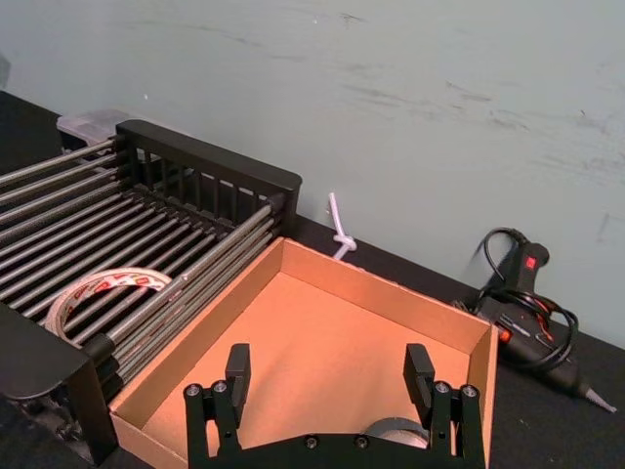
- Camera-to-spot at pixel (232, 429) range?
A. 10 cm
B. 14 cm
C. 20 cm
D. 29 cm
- B
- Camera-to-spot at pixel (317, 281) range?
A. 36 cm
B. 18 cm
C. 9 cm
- A
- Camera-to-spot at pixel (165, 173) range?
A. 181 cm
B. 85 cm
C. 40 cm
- C
